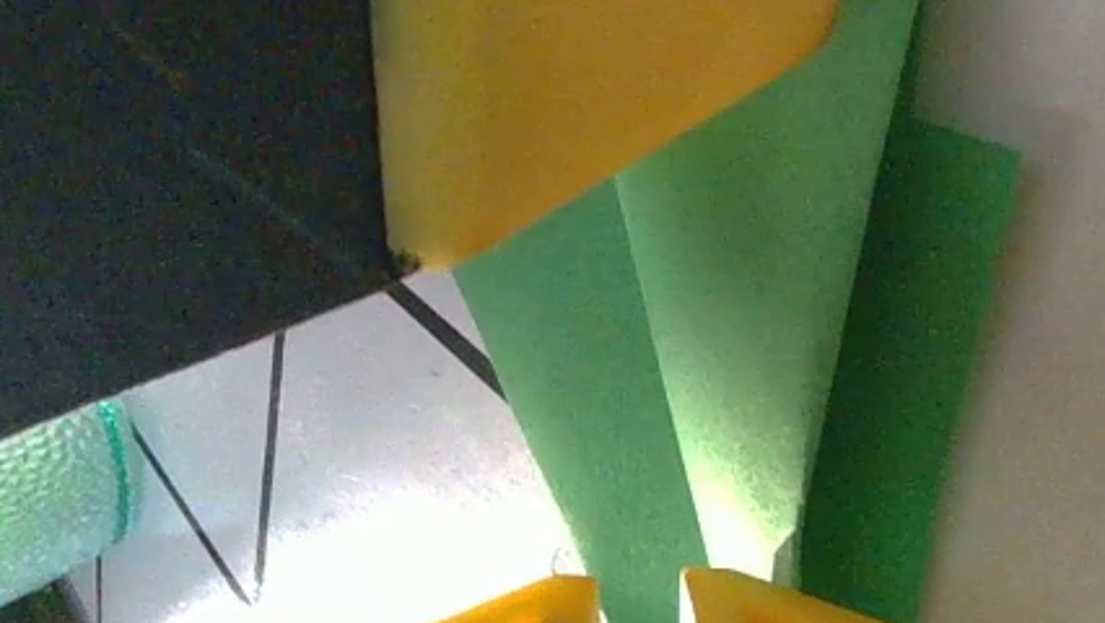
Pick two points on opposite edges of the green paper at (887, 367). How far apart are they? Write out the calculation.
Real size ≈ 1.2 cm
Opposite edges: (840, 357), (966, 386)
Size in pixels = √((966 - 840)² + (386 - 357)²) = 129 px
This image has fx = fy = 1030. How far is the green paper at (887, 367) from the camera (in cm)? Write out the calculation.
Distance = focal length · real size / size in pixels = 1030 · 1.2 / 129 = 9.6 cm
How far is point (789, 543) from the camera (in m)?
0.101
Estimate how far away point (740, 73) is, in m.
0.068
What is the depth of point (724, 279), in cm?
9.7
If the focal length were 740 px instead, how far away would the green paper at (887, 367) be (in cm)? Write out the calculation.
Distance = focal length · real size / size in pixels = 740 · 1.2 / 129 = 6.9 cm
